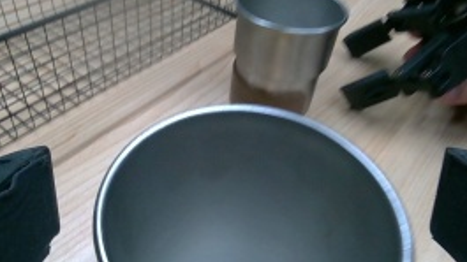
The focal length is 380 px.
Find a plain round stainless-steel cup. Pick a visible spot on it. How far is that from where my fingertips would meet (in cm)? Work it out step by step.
Where the fingertips would meet: pixel (239, 159), depth ~ 11.2 cm
Plain round stainless-steel cup: pixel (252, 234), depth ~ 16.8 cm
Ahead = object depth - fingertip depth = 16.8 - 11.2 = 5.6 cm
Right of the fingertips ~ 1.1 cm
Down from the fingertips ~ 3.7 cm
Distance = sqrt(ahead**2 + right**2 + down**2) = sqrt(5.6**2 + 1.1**2 + 3.7**2) = 6.8 cm
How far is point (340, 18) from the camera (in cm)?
26.3
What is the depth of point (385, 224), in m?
0.11
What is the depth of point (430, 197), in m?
0.26
